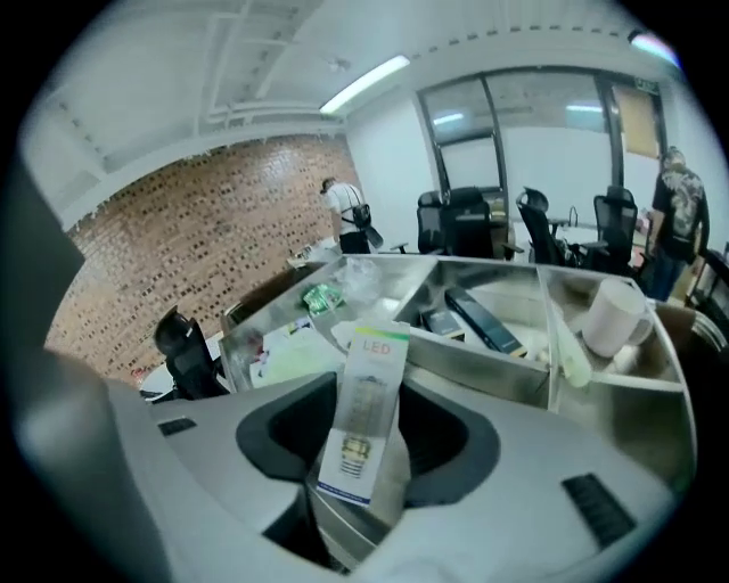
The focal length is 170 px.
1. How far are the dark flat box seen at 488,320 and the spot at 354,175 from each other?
324.8cm
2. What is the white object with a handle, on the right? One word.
Mug
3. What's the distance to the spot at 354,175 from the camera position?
273.2cm
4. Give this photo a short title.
Gripper Sorting Items in an Office
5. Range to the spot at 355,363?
10.2cm
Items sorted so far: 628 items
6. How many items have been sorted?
628 items
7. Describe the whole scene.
A gripper holds a light bulb box marked LED above a divided metal bin containing a white mug, dark boxes and plastic packaging. Behind it is an office with black chairs, a brick wall and glass panels. Two people stand in the background.
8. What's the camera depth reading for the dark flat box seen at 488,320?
24.6cm
